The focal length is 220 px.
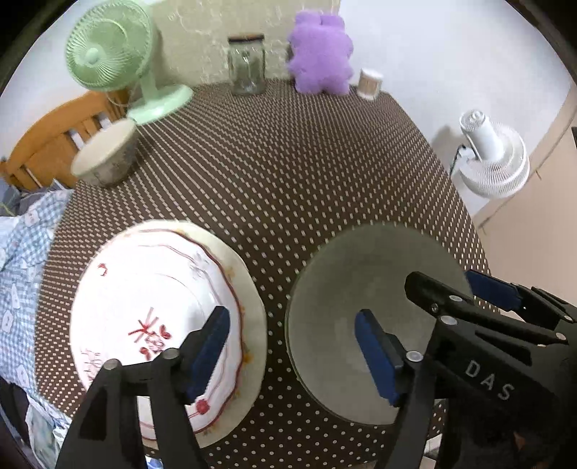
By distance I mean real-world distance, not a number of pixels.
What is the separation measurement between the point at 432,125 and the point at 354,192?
60.7 cm

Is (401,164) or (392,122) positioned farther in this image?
(392,122)

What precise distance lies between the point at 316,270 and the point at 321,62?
43.1cm

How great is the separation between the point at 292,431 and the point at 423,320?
146mm

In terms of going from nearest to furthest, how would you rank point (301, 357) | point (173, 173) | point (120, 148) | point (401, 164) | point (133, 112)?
point (301, 357)
point (120, 148)
point (173, 173)
point (401, 164)
point (133, 112)

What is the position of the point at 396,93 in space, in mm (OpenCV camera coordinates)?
(307, -454, 468)

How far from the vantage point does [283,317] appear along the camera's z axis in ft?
0.65

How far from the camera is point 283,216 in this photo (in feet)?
0.80

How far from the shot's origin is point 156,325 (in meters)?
0.16

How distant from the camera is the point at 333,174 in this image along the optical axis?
279 mm

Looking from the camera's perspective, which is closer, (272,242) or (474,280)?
(474,280)

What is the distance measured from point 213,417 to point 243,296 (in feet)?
0.31

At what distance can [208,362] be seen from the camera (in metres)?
0.08

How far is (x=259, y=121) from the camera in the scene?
1.080ft

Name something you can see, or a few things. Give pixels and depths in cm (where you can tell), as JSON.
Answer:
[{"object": "small tub", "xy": [369, 82], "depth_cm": 36.6}, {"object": "white floor fan", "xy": [490, 158]}, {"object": "purple plush toy", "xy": [321, 54]}, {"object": "patterned small bowl", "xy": [105, 158]}, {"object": "wooden chair", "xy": [46, 141]}, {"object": "green fan", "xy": [119, 61]}]

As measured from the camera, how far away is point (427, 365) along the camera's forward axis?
2.47 inches

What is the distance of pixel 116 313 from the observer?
0.505 feet

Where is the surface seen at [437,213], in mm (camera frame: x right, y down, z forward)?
(213, -54, 267)
